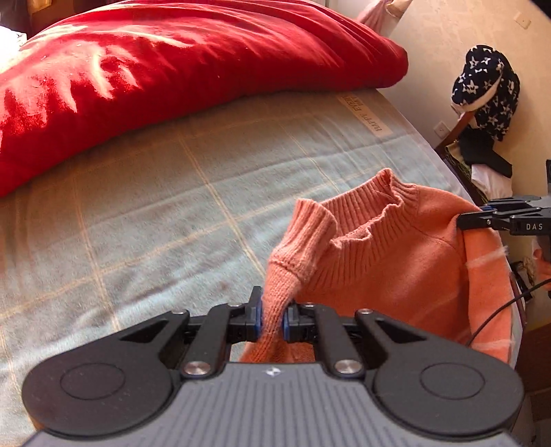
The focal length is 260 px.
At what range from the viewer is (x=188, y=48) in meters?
0.256

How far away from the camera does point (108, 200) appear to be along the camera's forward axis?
240 mm

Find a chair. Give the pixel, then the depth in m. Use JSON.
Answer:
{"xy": [459, 127], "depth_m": 0.857}

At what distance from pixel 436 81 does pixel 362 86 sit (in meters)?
1.088

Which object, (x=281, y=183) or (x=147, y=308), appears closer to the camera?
(x=147, y=308)

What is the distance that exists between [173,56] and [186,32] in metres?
0.063

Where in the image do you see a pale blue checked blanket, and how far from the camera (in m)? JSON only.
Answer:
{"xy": [155, 213], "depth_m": 0.251}

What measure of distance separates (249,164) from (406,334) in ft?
0.925

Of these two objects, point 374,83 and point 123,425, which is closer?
point 123,425

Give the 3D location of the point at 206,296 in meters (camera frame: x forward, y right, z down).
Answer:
(0.230, -0.062, 0.060)

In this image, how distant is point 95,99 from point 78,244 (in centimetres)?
16.3

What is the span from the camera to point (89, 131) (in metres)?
0.230

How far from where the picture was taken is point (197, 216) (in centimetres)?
26.4

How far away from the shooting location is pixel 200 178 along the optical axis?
0.286 meters

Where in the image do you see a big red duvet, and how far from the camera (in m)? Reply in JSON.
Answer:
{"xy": [172, 69], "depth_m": 0.257}

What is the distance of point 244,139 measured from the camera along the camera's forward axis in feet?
1.101

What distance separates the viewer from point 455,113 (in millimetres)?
1102

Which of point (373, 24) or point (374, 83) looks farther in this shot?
point (373, 24)

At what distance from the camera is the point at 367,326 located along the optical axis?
7.8 cm

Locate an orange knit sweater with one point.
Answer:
(396, 261)

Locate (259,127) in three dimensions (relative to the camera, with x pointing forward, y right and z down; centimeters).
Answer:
(35.6, -2.0, -15.3)
